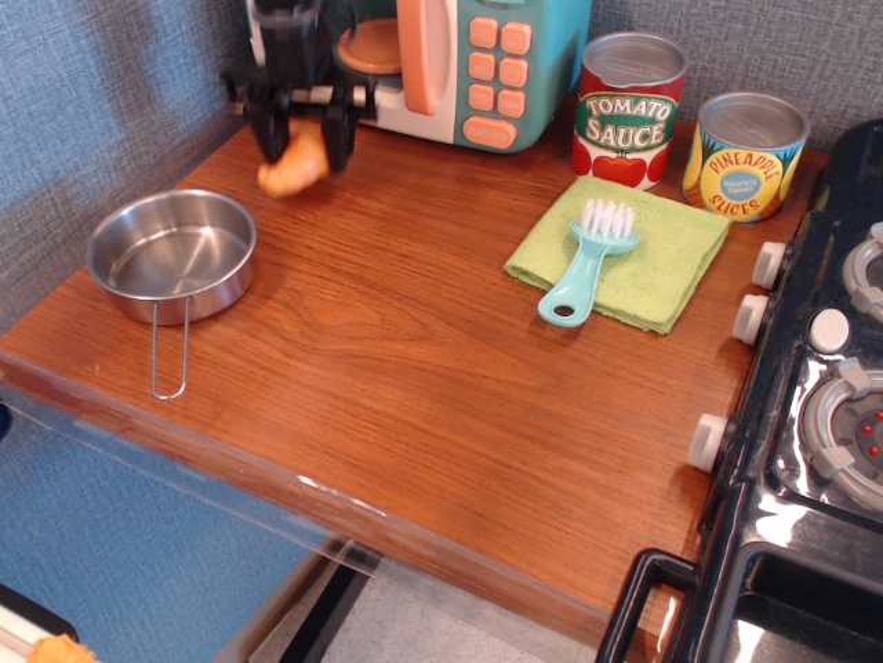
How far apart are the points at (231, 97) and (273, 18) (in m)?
0.08
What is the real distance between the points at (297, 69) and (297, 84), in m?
0.01
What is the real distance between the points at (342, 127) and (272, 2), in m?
0.09
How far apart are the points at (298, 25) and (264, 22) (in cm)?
2.0
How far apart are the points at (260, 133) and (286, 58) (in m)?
0.06
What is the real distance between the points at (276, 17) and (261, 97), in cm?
6.5
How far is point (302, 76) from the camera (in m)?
0.51
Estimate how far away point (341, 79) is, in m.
0.52
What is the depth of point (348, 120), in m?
0.53
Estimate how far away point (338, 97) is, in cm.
52.4
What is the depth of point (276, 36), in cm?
49.4
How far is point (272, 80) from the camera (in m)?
0.52
